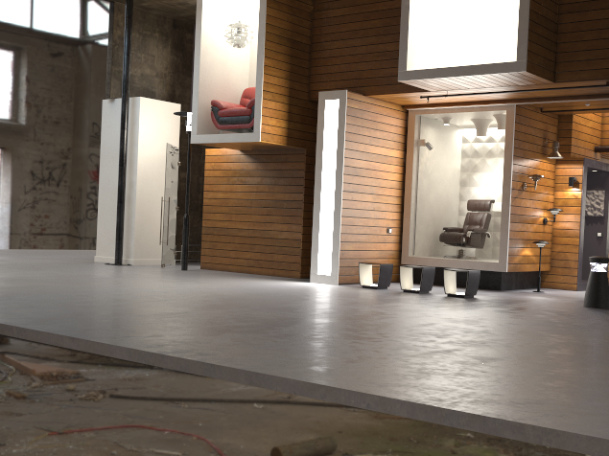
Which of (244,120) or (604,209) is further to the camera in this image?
(604,209)

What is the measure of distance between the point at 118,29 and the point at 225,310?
9.65 m

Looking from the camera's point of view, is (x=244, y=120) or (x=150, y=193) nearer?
(x=244, y=120)

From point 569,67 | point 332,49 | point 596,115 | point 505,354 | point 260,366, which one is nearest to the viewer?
point 260,366

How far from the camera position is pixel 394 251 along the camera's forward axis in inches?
575

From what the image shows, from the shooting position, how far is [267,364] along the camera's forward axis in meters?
5.60

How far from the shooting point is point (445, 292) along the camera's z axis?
12063 millimetres

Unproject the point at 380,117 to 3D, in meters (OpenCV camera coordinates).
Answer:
(1.26, -1.84, 14.12)

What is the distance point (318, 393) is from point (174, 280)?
821 centimetres

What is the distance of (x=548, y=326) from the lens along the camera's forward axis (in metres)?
8.66

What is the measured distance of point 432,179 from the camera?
595 inches

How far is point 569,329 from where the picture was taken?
847 centimetres

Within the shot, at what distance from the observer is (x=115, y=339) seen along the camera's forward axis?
6465 mm

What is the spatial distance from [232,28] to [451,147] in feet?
14.8

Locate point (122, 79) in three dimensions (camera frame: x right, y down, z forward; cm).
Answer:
(-356, -292, 1690)

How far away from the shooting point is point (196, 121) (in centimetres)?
1458

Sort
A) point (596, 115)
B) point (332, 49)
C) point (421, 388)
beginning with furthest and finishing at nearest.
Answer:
point (596, 115) → point (332, 49) → point (421, 388)

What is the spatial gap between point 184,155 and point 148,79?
1781mm

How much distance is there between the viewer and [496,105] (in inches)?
537

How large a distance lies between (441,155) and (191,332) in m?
9.26

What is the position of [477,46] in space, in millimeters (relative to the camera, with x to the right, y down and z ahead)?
(2730, -2872, 13355)

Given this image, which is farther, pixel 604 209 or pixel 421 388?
pixel 604 209

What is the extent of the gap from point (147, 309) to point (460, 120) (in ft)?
26.9
